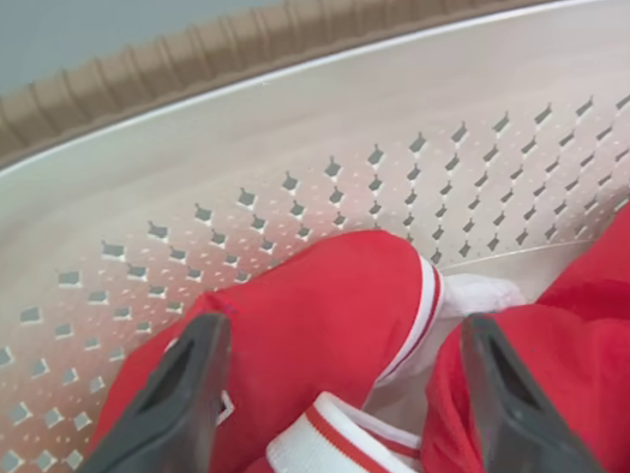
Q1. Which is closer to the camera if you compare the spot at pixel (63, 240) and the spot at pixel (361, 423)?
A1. spot at pixel (63, 240)

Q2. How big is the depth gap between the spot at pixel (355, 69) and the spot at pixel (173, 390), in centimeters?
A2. 3.6

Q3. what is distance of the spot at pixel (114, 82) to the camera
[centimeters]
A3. 11.4

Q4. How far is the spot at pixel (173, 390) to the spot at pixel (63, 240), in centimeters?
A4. 6.6

